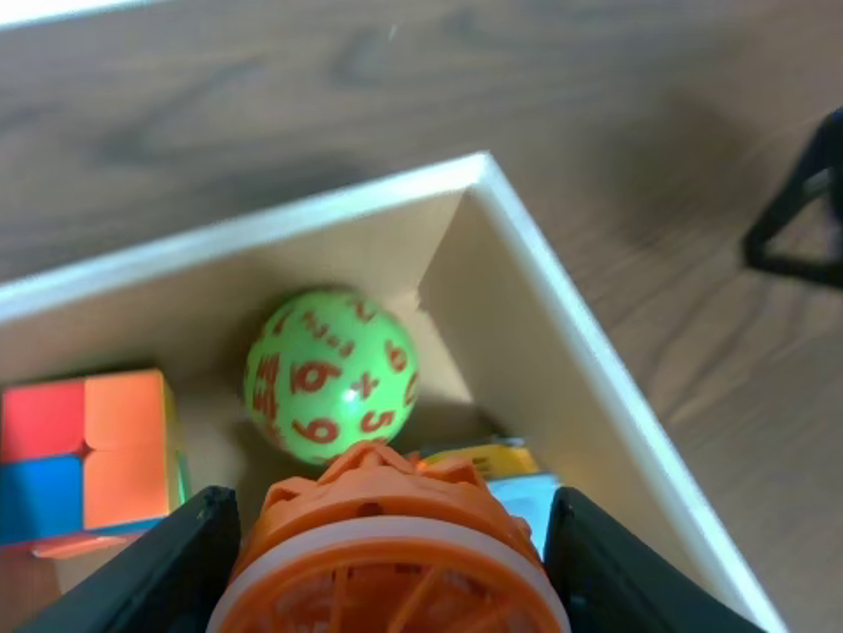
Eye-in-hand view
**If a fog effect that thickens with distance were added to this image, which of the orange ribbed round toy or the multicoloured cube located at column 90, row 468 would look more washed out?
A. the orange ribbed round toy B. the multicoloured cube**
B.

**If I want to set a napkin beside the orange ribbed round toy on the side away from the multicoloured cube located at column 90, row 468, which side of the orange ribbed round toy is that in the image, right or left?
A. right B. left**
A.

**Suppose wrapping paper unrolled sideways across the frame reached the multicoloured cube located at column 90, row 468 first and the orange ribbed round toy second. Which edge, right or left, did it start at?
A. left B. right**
A.

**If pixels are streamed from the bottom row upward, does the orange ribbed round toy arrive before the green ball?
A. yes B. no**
A.

